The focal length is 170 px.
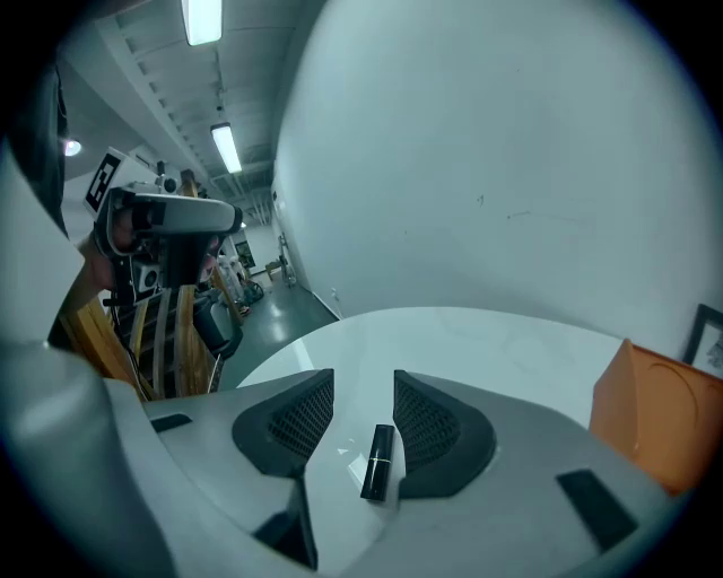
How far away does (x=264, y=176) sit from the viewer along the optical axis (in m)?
2.725

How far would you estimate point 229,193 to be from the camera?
9.053 feet

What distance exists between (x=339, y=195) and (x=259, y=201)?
3.825m

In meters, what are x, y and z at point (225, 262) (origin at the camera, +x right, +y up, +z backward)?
(-2.175, 0.423, -2.267)

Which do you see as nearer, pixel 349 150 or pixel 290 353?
pixel 290 353

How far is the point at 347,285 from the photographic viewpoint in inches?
43.70

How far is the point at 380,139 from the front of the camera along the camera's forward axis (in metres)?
0.435

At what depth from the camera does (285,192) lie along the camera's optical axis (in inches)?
75.05

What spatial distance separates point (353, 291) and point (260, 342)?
141.9 cm

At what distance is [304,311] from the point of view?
220.1 centimetres

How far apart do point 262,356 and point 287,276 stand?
2.299 meters

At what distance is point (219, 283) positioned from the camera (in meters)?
1.905

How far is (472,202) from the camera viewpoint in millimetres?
301

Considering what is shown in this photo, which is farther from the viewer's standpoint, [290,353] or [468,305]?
[468,305]

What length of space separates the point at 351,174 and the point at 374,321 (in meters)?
0.618

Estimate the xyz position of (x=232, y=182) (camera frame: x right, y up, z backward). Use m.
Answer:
(-2.412, 1.979, -2.395)

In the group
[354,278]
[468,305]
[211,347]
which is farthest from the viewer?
[211,347]

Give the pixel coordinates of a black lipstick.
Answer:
(379, 461)
